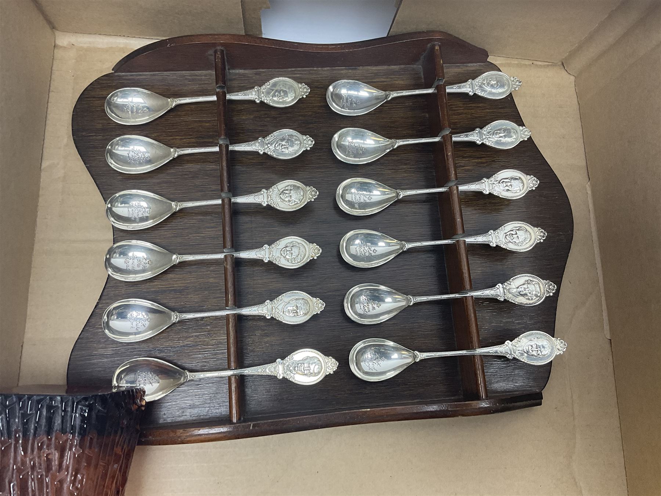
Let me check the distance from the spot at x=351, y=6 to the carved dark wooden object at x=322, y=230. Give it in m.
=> 0.158
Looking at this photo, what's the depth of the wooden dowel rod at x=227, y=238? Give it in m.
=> 0.271
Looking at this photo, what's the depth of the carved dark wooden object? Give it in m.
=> 0.297
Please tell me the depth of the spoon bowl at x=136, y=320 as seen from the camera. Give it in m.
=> 0.276
